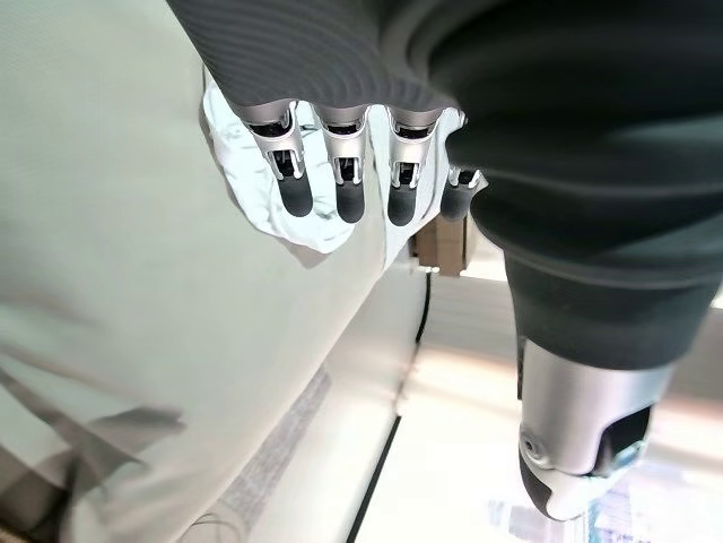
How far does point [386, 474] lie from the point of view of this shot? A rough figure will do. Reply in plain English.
Maybe 230 centimeters.
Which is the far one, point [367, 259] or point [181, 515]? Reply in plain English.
Point [367, 259] is more distant.
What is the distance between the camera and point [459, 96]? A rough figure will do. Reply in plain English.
Point [459, 96] sits about 6 centimeters away.
